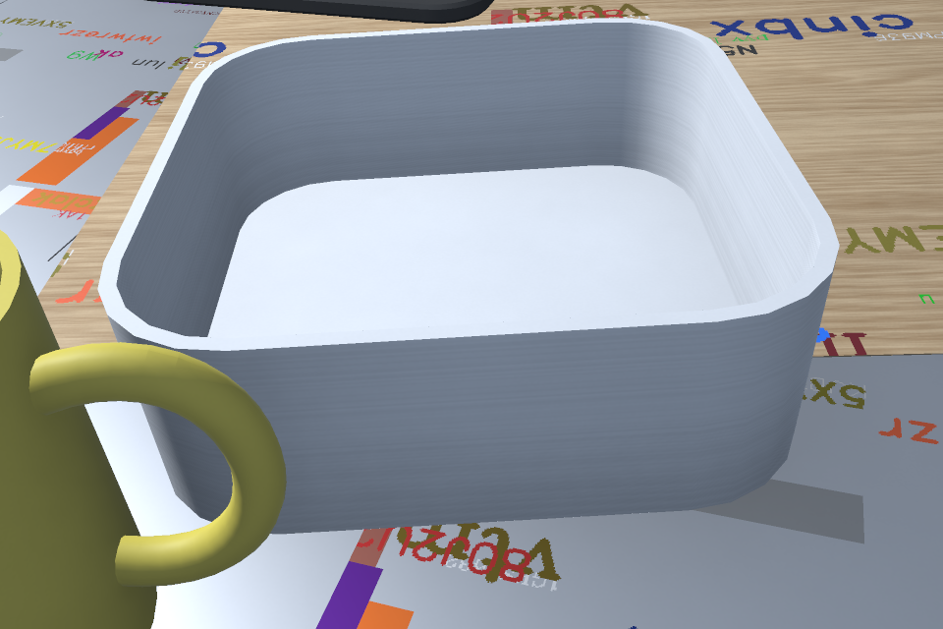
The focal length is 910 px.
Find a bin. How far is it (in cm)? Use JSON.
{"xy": [480, 233], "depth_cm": 30.6}
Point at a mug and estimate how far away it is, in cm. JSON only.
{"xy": [76, 488], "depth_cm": 16.6}
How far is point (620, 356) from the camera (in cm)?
18.4
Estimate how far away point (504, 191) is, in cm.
32.7
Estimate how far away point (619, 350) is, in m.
0.18
